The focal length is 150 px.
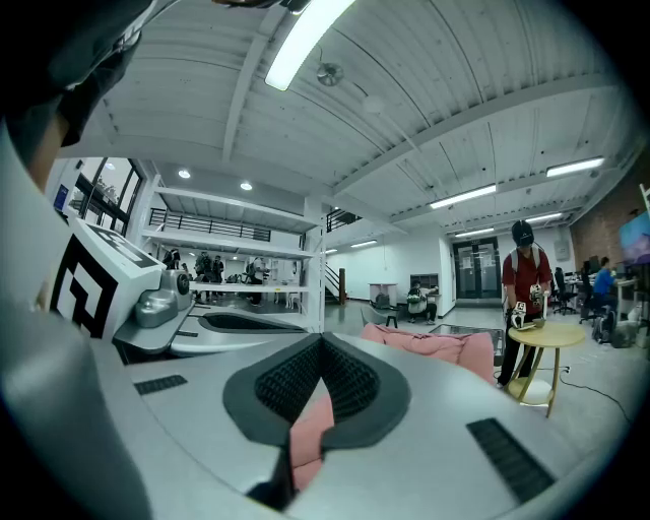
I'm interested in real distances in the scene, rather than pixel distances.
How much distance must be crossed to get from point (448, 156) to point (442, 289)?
11.514 ft

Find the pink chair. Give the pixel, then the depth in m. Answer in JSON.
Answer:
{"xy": [437, 347], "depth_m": 0.555}

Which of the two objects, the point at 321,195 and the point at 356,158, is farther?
the point at 321,195

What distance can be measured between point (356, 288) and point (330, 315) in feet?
7.415

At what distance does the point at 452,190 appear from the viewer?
8.104 feet

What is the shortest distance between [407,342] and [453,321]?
13.640 ft

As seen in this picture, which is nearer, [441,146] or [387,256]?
[441,146]

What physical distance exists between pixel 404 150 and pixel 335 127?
3.056 ft

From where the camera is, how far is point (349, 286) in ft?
20.822

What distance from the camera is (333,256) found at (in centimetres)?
671.5

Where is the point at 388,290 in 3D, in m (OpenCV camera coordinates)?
(2.042, 1.022, 4.605)

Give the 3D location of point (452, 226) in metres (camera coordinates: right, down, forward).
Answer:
(4.168, -1.028, 4.096)

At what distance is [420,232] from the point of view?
14.313ft

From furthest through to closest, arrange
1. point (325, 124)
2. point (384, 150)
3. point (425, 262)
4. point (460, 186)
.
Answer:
point (425, 262) → point (460, 186) → point (384, 150) → point (325, 124)

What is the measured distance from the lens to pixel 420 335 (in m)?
0.661

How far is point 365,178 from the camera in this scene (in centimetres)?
224.6

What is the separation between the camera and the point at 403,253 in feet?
15.569

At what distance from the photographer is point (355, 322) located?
3.593 meters
